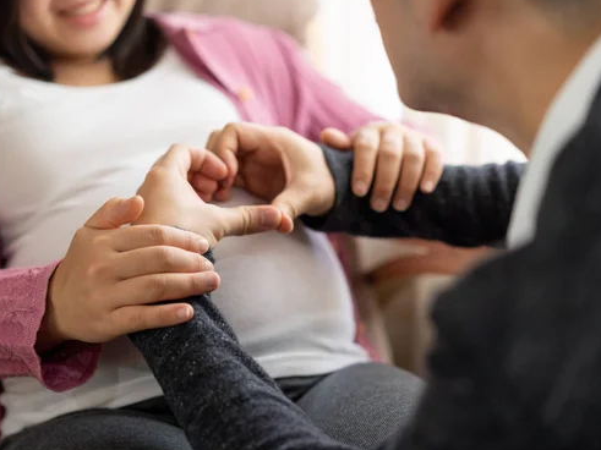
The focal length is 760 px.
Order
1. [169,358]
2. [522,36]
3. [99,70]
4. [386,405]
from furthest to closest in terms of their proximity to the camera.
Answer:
[99,70] → [386,405] → [169,358] → [522,36]

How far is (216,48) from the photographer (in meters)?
1.00

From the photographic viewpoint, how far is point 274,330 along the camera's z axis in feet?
2.55

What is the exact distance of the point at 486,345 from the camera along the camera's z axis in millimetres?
318

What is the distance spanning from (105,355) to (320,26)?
2.13 feet

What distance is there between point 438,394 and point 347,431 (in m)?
0.37

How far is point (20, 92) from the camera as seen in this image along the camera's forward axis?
35.7 inches

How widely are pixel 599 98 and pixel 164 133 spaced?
24.6 inches

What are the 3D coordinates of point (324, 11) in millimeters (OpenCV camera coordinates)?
(38, -331, 1173)

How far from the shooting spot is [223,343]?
0.56m

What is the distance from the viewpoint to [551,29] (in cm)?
45

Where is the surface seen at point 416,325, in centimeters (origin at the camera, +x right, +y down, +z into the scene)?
(18, 15, 115)

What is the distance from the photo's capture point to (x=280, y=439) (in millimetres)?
470

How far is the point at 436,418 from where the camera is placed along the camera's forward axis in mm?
334

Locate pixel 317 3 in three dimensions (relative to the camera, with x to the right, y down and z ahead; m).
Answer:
(0.03, -0.33, 1.13)

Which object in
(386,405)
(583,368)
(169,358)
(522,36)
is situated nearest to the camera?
(583,368)

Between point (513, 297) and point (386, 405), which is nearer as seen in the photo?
point (513, 297)

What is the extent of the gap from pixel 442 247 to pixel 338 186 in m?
0.33

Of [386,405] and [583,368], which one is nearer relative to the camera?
[583,368]

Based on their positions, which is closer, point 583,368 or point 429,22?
point 583,368

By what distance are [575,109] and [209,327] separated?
32 cm

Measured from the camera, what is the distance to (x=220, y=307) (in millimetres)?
763

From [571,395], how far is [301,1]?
0.91 metres
